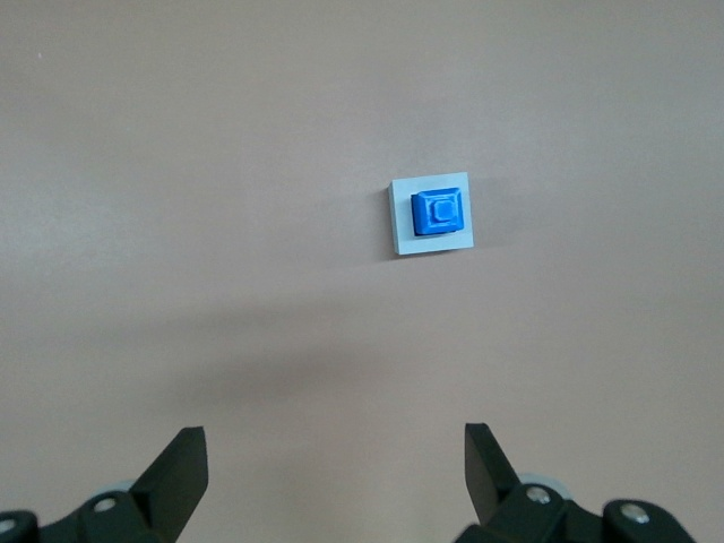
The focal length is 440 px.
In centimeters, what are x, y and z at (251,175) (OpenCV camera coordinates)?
(-15.7, -13.1, 59.1)

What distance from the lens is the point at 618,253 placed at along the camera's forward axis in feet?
2.012

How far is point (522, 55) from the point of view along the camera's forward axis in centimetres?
58.6

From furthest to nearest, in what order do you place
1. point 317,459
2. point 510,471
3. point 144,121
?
point 317,459
point 144,121
point 510,471

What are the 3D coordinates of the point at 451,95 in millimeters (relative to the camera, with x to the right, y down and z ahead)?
(115, -239, 588)

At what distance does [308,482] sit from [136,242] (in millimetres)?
419

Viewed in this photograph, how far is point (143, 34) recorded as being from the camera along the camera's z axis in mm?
571

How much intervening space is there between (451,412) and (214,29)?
61.9 centimetres

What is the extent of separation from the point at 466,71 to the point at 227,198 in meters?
0.366

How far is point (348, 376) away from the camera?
24.40 inches

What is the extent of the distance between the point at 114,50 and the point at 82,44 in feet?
0.140

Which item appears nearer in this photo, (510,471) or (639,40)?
(510,471)

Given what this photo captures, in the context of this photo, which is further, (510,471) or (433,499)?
(433,499)

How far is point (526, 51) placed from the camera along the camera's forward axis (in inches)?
23.04

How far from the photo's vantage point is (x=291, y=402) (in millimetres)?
621

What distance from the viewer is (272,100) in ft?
1.913

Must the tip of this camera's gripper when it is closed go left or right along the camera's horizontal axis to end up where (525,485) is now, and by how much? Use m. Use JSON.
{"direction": "right", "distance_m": 0.046}

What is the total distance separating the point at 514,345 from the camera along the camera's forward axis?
24.47 inches

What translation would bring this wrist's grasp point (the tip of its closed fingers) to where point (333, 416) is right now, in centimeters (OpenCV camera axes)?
(-3.9, 15.4, 47.0)

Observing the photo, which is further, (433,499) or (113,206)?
(433,499)

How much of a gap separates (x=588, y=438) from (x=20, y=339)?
0.825 meters

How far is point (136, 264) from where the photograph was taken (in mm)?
598

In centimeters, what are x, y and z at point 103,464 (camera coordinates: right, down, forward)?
(-38.0, 27.7, 62.2)

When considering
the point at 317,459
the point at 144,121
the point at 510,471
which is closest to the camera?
the point at 510,471

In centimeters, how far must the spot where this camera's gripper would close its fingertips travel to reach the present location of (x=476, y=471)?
5.3

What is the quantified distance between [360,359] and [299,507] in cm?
24.1

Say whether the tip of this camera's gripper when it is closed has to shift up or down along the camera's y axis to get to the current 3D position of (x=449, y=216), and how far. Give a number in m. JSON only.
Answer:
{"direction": "up", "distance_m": 0.117}
